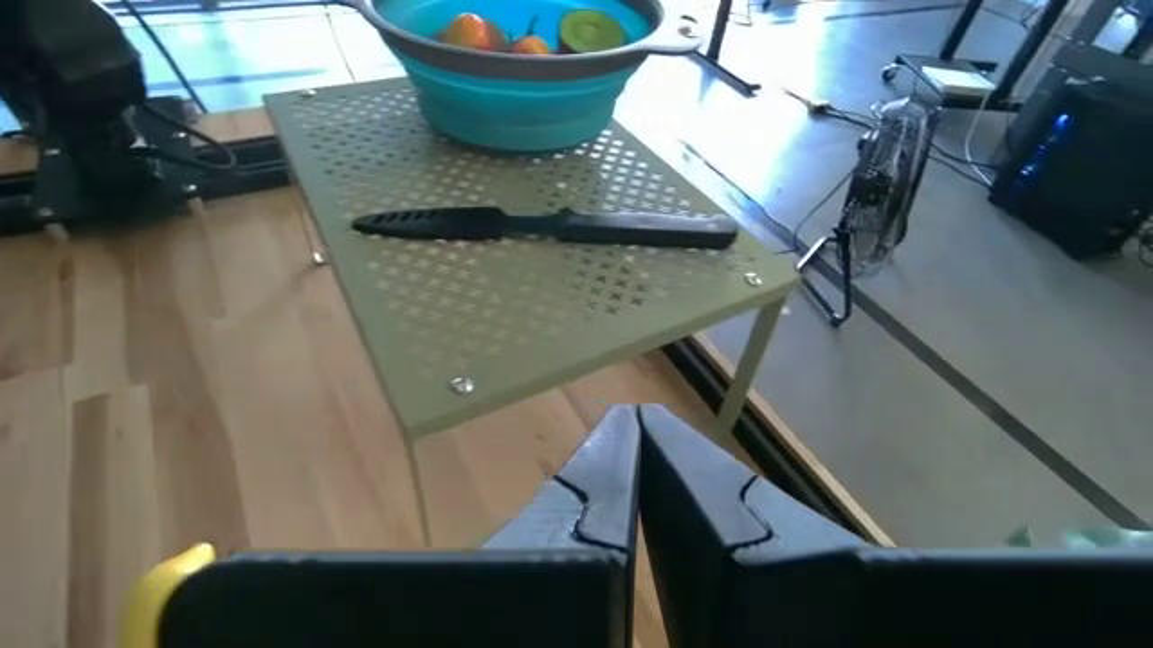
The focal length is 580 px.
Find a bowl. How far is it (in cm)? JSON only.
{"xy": [510, 101], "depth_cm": 33.7}
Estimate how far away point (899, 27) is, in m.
4.095
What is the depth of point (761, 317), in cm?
36.6
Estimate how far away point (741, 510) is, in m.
0.065
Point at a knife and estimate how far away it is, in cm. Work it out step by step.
Pixel: (458, 224)
Endpoints: (355, 219), (737, 232)
Span in the image = √((737 - 355)² + (232 - 219)²) = 382 px
True span ≈ 21.6 cm
Distance from the camera = focal length × true span / span in the image = 580 × 21.6 / 382 = 32.8 cm
